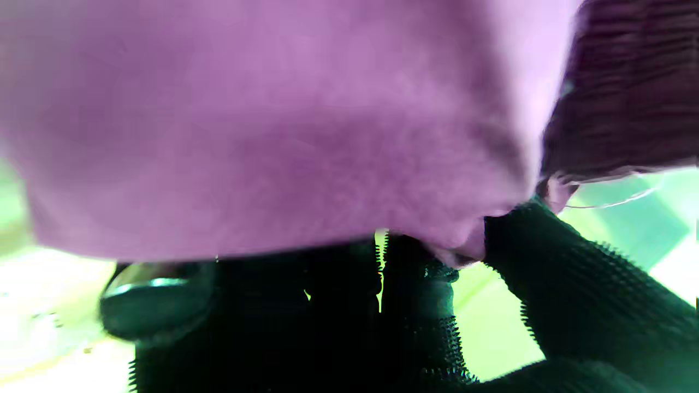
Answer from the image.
How far is pixel (x=630, y=203) from me, looking through this camera? (Unit: millimetres) A rough figure will do.
Close to 709 mm.
Could you estimate how far pixel (x=23, y=246) is from the camera? (Unit: millimetres) A rough figure will do.
It's about 82 mm away.
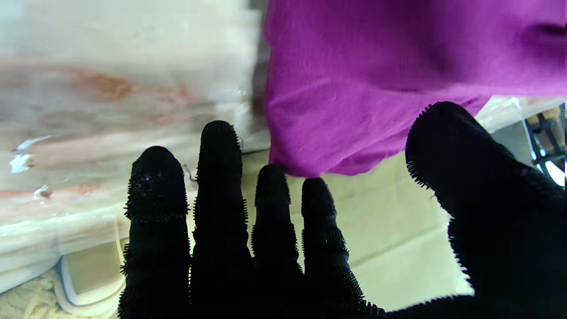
How far is pixel (x=14, y=276) from me, looking through this camera? (Unit: millimetres) A rough figure will do.
Close to 422 mm.
Could you estimate how far pixel (x=42, y=96) is from the camera? (Unit: millimetres) A rough figure will do.
It's about 72 mm away.
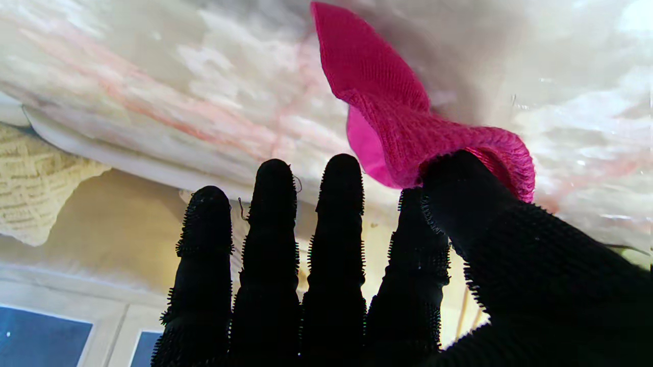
How far is pixel (x=624, y=157) from me, looking through this camera? (Unit: millimetres) A rough figure will do.
Close to 140 mm.
Could you estimate how far pixel (x=110, y=248) is from the camera? (Unit: millimetres) A rough figure will do.
It's about 485 mm away.
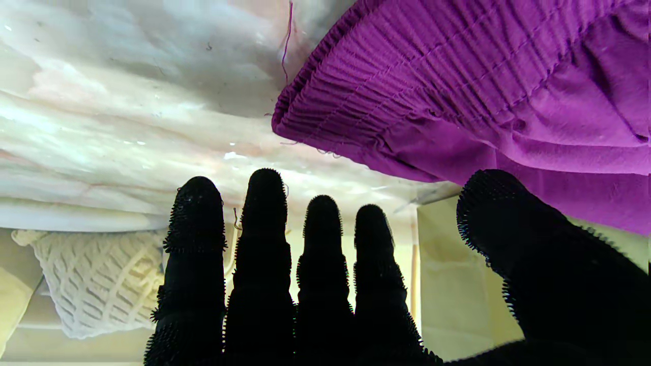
How far is pixel (x=216, y=79) from me, looking through this camera? (Unit: millimetres) A rough figure will do.
Close to 112 mm.
Could you estimate how far pixel (x=174, y=181) is from the camera? (Unit: millimetres) A rough figure will do.
It's about 264 mm away.
